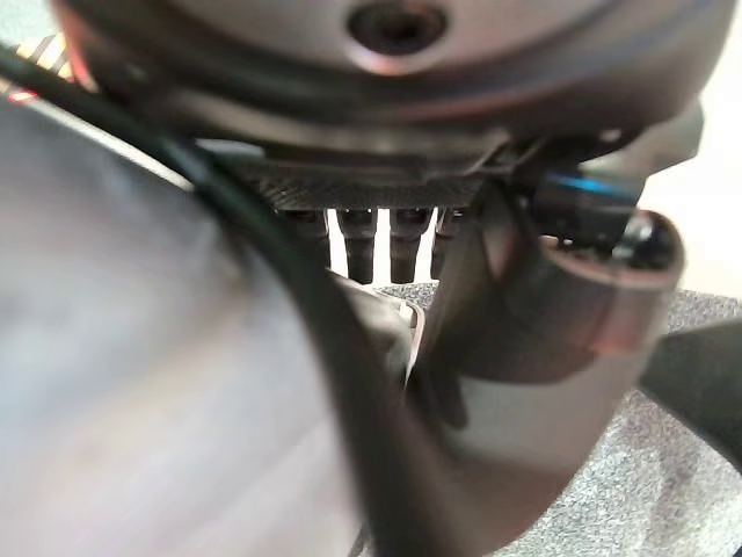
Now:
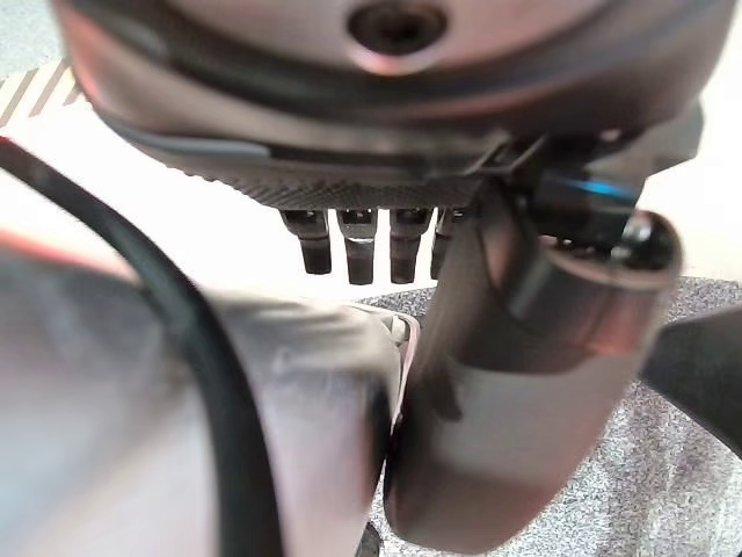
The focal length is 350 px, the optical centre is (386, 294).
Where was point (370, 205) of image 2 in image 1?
on the gripper
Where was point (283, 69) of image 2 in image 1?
on the gripper
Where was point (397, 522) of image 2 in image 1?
hidden
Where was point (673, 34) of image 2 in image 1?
on the gripper
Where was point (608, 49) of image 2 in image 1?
on the gripper
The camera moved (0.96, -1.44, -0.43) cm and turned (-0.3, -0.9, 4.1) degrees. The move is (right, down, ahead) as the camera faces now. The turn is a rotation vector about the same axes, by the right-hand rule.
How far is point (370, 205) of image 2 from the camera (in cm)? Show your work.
Same point in image 1: it moves with the camera, so can't triangulate
Depth: about 8.9 cm
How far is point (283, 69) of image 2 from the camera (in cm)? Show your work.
Same point in image 1: it moves with the camera, so can't triangulate
Depth: about 4.6 cm
